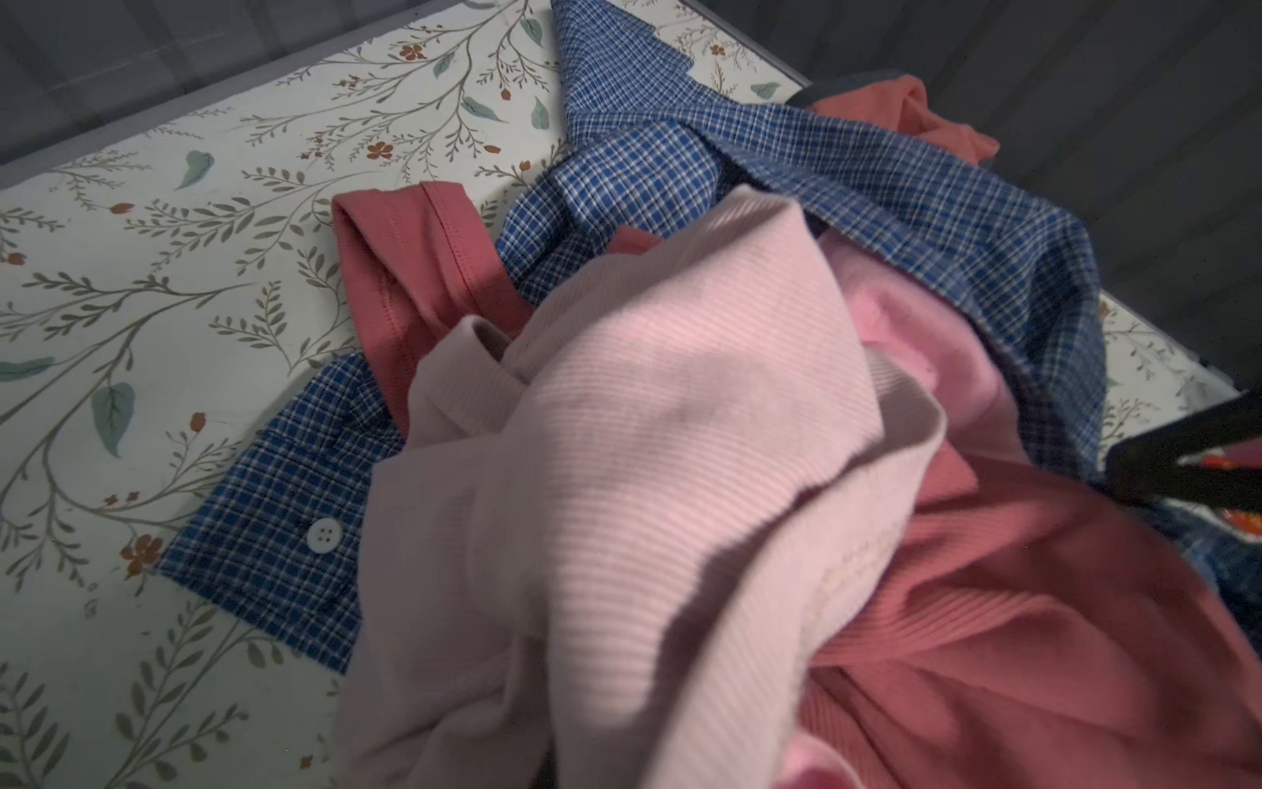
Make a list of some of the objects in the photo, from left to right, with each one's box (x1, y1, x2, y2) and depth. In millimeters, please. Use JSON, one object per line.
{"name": "blue plaid shirt", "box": [160, 0, 1105, 671], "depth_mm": 171}
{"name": "coral red garment", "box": [333, 181, 532, 435], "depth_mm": 195}
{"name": "coral red garment", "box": [799, 445, 1262, 789], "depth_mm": 104}
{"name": "coral red garment", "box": [808, 75, 1000, 165], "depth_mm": 318}

